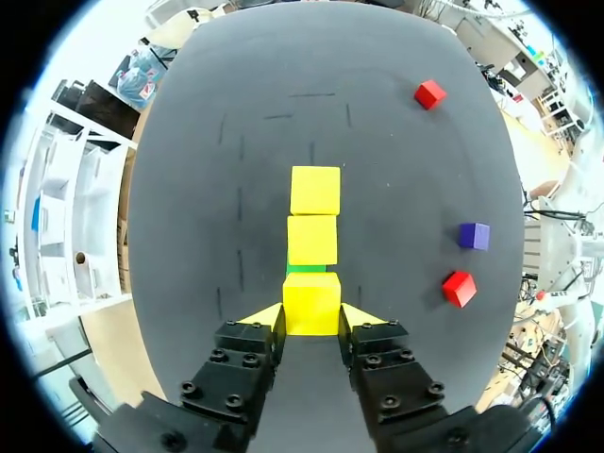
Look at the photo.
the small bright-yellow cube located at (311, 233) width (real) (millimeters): 29
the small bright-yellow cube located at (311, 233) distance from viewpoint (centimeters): 12
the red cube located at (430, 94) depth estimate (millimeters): 181
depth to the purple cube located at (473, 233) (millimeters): 175
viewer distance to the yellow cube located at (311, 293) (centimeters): 11
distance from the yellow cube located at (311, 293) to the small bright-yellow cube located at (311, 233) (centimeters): 4
